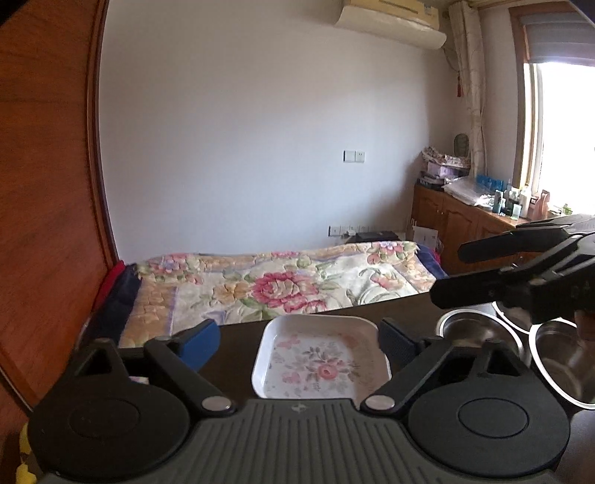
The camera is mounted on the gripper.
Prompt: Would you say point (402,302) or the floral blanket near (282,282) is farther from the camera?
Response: the floral blanket near (282,282)

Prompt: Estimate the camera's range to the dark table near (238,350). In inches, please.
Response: about 12.4 inches

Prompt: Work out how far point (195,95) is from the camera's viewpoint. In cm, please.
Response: about 147.2 centimetres

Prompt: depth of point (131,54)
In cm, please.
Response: about 122.2 centimetres

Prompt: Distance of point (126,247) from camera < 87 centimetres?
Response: nope

